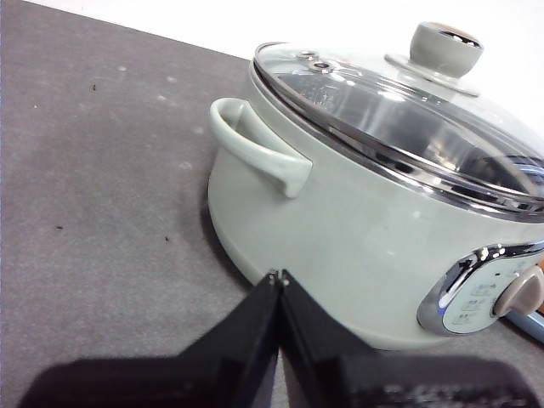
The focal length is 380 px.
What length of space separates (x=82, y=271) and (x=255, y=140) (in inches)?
5.49

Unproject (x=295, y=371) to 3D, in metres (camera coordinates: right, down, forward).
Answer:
(0.004, 0.040, 0.092)

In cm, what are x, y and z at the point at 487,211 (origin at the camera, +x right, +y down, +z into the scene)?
(10.5, 0.3, 19.4)

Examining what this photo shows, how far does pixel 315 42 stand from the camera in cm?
80.1

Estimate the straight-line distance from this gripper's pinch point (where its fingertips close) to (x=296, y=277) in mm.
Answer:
103

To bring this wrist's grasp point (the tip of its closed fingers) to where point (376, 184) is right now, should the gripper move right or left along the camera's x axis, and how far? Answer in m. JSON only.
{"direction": "right", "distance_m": 0.048}

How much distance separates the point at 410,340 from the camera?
0.24 m

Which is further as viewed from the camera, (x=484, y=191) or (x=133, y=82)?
(x=133, y=82)

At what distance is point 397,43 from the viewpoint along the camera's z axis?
0.85 meters

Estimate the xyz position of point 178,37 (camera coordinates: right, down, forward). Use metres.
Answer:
(-0.187, -0.312, 0.724)

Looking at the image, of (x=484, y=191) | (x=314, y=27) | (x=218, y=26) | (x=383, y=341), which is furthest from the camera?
(x=314, y=27)

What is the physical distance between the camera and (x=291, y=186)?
0.21m

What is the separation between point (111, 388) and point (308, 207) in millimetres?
166

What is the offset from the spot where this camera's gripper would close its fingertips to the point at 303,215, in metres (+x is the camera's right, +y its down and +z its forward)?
(0.014, -0.021, 0.084)

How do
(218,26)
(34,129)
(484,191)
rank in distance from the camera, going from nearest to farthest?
(484,191) → (34,129) → (218,26)

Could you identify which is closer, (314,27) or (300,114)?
(300,114)

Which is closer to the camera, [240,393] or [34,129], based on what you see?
[240,393]

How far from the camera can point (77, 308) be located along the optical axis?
227 mm

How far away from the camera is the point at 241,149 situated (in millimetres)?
196

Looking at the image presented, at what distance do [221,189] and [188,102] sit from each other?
0.28 meters

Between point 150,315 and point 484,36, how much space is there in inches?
38.22

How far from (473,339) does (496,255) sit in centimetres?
14.6

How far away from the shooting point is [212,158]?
41.1 centimetres

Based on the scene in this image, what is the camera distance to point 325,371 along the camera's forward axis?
0.06 meters

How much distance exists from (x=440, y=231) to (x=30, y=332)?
22.2 cm

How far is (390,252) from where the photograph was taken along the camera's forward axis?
0.20 m

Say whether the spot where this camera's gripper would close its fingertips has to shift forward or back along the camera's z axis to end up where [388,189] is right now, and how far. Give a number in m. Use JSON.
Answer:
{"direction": "forward", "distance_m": 0.056}
